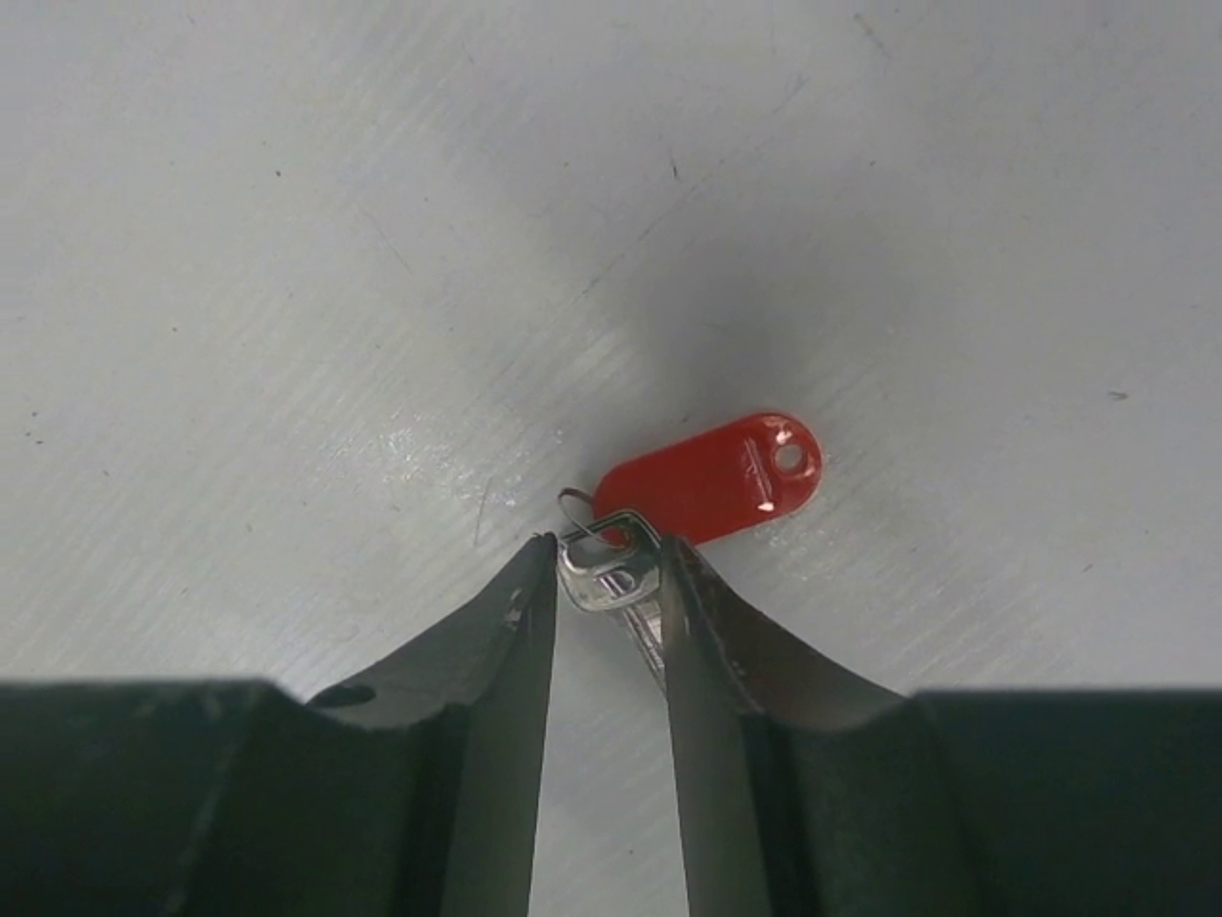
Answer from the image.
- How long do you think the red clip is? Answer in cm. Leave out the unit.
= 3.9
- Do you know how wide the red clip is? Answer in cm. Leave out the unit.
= 2.1
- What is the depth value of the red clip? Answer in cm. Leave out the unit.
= 15.2
